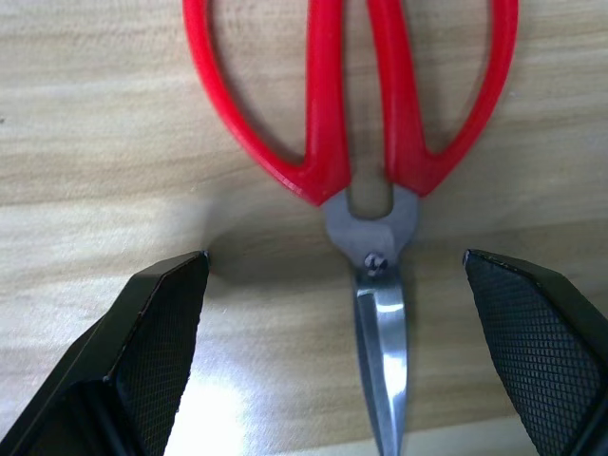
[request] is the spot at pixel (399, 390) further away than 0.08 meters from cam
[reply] Yes
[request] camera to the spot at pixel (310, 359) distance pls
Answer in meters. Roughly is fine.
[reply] 0.11 meters
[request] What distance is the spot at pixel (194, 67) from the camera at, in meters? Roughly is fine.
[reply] 0.10 meters
